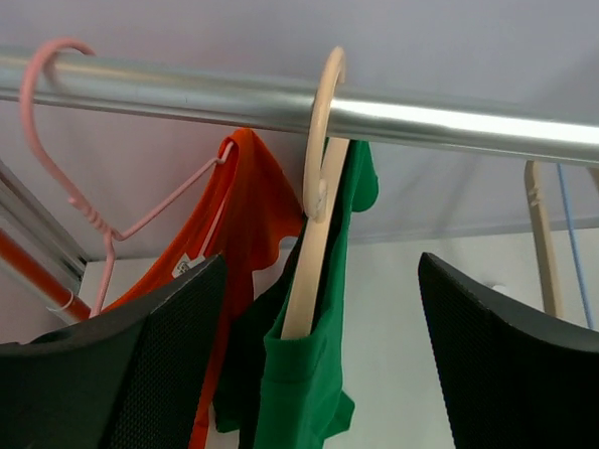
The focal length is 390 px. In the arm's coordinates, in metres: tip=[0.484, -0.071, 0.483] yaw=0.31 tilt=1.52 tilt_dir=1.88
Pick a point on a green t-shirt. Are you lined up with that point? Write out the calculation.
Green t-shirt: pixel (280, 393)
Spot straight below the gripper: (318, 305)
Gap right in the picture ~ -0.017 m
Gap up in the picture ~ -0.036 m
Picture right, in the arm's axes = (cos(yaw), sin(yaw)) = (cos(0.31), sin(0.31)) = (0.952, 0.305)
Picture up, in the arm's axes = (-sin(yaw), cos(yaw)) = (-0.305, 0.952)
Move = gap right * picture right + gap up * picture up = -0.017 * (0.952, 0.305) + (-0.036) * (-0.305, 0.952) = (-0.005, -0.039) m
New position = tip + move = (0.484, -0.071) + (-0.005, -0.039) = (0.479, -0.110) m
Length of the move = sqrt((-0.005)**2 + (-0.039)**2) = 0.039 m
Lined up (within 0.02 m)? 0.039 >= 0.02, so no
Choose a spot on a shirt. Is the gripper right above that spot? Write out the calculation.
Shirt: pixel (254, 200)
Spot straight below the gripper: (318, 305)
Gap right in the picture ~ -0.075 m
Gap up in the picture ~ 0.221 m
Picture right, in the arm's axes = (cos(yaw), sin(yaw)) = (cos(0.31), sin(0.31)) = (0.952, 0.305)
Picture up, in the arm's axes = (-sin(yaw), cos(yaw)) = (-0.305, 0.952)
Move = gap right * picture right + gap up * picture up = -0.075 * (0.952, 0.305) + 0.221 * (-0.305, 0.952) = (-0.139, 0.188) m
New position = tip + move = (0.484, -0.071) + (-0.139, 0.188) = (0.345, 0.117) m
Length of the move = sqrt((-0.139)**2 + 0.188**2) = 0.234 m
Lined up (within 0.02 m)? 0.234 >= 0.02, so no
